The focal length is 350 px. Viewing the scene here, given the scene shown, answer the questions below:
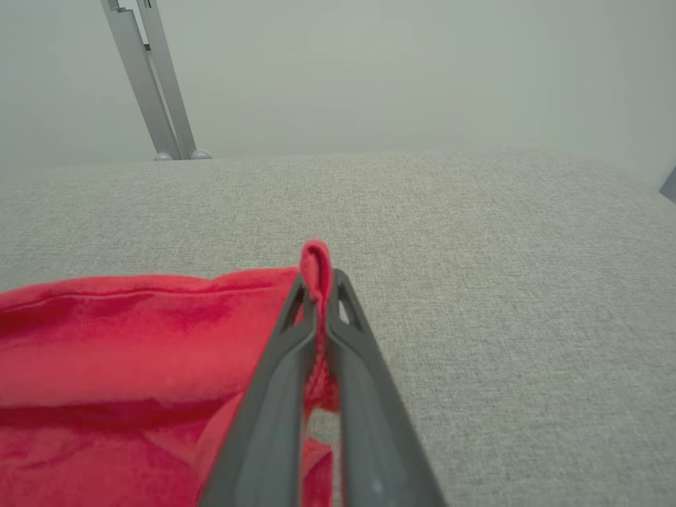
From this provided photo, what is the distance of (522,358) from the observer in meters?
0.173

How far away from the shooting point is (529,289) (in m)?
0.208

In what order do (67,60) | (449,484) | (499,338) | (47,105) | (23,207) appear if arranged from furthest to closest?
(47,105), (67,60), (23,207), (499,338), (449,484)

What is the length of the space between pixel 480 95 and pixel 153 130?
57.3 centimetres

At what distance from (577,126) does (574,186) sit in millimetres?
434

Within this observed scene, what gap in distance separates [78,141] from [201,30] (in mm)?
324

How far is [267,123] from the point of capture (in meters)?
0.606

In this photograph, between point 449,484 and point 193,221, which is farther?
point 193,221

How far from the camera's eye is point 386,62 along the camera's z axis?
551 mm

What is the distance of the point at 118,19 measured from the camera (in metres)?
0.486

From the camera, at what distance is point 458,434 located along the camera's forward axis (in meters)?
0.146

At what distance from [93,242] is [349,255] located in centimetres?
17.6

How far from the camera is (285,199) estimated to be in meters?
0.271

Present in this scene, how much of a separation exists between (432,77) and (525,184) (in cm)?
35.1

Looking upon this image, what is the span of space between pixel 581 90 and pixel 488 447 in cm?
66.5

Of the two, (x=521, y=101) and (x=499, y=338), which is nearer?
(x=499, y=338)

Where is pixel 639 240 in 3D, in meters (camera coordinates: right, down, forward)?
(0.206, -0.009, 0.250)

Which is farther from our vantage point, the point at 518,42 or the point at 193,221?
the point at 518,42

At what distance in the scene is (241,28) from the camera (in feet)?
1.662

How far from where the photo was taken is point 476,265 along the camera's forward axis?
0.721ft

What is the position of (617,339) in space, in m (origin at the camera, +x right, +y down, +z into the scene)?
(0.141, 0.043, 0.185)

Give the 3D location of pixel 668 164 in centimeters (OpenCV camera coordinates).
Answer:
(63.2, -17.1, 69.3)

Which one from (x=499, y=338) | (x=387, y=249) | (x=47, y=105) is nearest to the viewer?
(x=499, y=338)
